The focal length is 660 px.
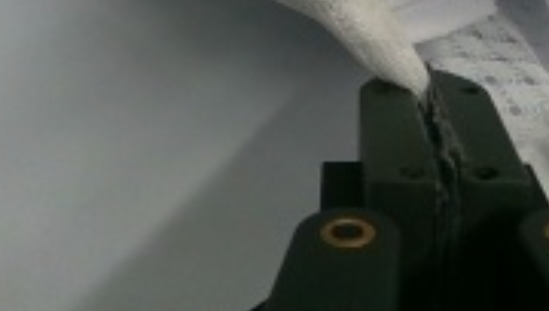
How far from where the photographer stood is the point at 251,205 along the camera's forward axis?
5.01 inches

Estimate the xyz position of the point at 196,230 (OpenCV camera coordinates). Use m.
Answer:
(-0.013, 0.013, 0.124)

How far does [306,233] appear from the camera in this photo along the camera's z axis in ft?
0.24

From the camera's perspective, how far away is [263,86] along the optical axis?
13.7 cm

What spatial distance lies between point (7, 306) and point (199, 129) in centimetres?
4.4

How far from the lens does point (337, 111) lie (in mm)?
132

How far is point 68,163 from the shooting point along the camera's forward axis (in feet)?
0.42

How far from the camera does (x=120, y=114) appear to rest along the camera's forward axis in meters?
0.13

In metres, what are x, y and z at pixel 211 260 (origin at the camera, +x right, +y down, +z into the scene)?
(-0.011, 0.018, 0.123)

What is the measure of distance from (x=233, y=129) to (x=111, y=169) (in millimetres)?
24

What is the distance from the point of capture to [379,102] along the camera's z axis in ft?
0.31

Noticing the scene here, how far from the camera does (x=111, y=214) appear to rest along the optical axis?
124 mm

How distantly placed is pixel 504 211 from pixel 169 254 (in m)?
0.07

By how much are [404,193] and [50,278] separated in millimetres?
69

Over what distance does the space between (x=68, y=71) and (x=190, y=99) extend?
0.078 feet

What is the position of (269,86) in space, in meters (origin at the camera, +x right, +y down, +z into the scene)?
(-0.001, -0.014, 0.137)

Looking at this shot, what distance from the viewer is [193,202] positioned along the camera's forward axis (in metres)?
0.13
